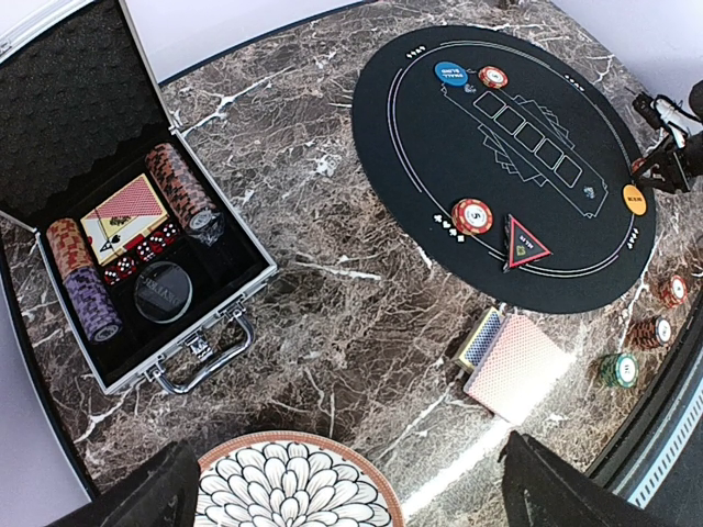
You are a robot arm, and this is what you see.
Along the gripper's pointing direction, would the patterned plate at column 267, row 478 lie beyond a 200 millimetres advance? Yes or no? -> No.
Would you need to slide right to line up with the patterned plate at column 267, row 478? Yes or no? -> No.
